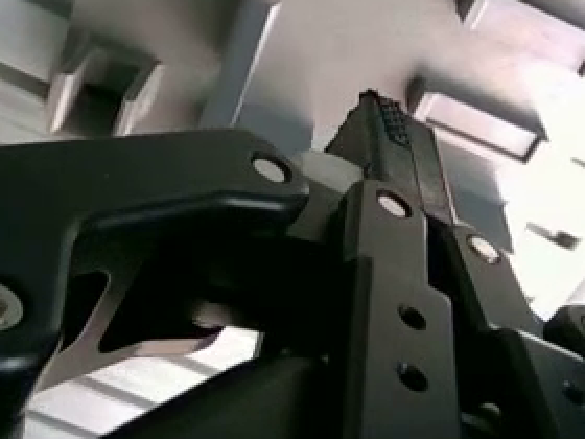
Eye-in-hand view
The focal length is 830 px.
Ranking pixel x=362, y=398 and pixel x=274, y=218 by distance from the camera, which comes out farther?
pixel x=274, y=218
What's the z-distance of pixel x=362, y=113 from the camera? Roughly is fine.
about 161 millimetres
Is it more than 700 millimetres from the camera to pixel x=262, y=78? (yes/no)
no
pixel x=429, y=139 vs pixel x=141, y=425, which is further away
pixel x=429, y=139
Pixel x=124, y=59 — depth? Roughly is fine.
about 340 millimetres
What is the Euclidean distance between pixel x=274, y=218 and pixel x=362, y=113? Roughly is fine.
about 54 millimetres
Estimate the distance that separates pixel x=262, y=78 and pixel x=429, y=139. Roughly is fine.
about 193 millimetres
